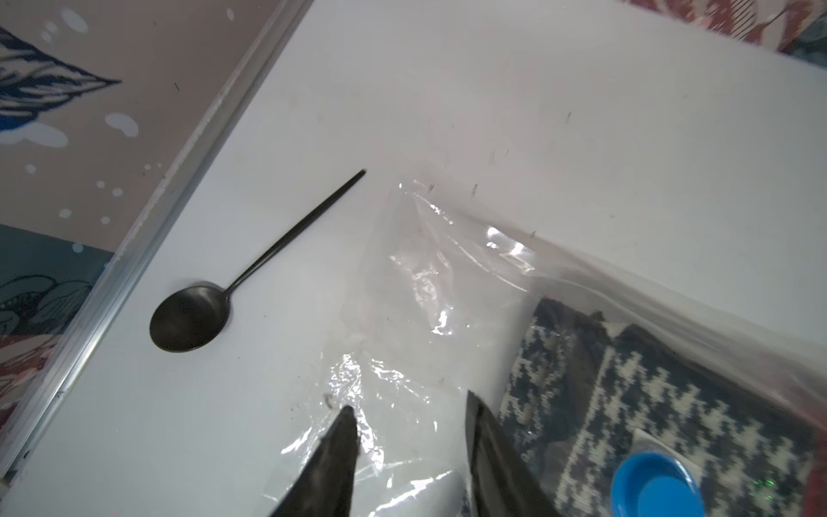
Is the black spoon at <192, 317> further left than the gripper is? yep
Robot, how far are your fingertips from the scarf at <649, 403> (cm)? 18.1 centimetres
By how much should the gripper move forward to bring its tips level with the black spoon at <192, 317> (cm)? 12.5 centimetres
